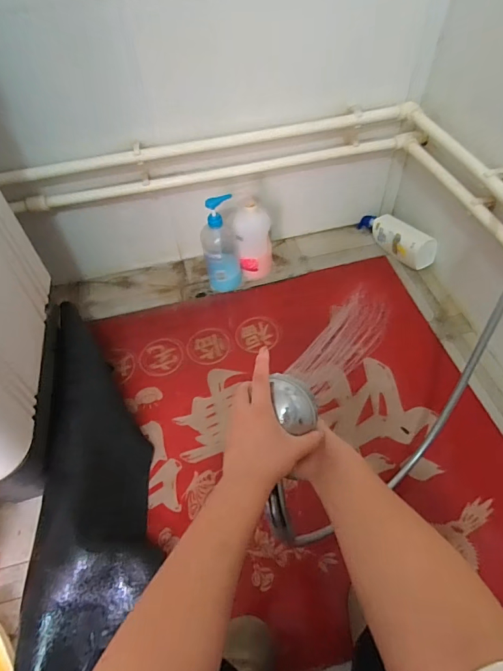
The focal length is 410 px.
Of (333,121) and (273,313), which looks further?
(273,313)

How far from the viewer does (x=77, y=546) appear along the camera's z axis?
2.188ft

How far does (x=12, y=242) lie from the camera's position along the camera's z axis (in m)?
0.747

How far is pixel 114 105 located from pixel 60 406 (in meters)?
0.638

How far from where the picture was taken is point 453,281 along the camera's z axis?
108.1 cm

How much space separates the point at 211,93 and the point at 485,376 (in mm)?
893

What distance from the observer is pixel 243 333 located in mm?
1024

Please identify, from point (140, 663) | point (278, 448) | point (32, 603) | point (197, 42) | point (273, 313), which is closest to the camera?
point (140, 663)

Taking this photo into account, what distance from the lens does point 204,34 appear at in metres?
0.847

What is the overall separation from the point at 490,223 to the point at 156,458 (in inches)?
32.13

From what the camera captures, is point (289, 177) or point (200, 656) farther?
point (289, 177)

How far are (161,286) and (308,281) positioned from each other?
1.329ft

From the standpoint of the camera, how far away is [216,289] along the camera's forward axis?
1.114 m

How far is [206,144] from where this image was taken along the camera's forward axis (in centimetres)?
97.2

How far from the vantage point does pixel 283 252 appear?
1.204 m

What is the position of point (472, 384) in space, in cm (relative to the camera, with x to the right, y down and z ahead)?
(50.1, 11.0, 92.0)

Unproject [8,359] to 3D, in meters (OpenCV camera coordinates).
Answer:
(-0.387, 0.038, 0.648)

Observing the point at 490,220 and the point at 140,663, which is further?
the point at 490,220

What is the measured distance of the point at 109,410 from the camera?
2.842ft

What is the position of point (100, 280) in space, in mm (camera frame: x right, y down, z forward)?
(-446, -163, 1203)

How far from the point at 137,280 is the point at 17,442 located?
24.23 inches

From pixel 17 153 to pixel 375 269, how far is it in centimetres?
90.1

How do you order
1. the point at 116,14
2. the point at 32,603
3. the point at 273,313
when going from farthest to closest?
1. the point at 273,313
2. the point at 116,14
3. the point at 32,603
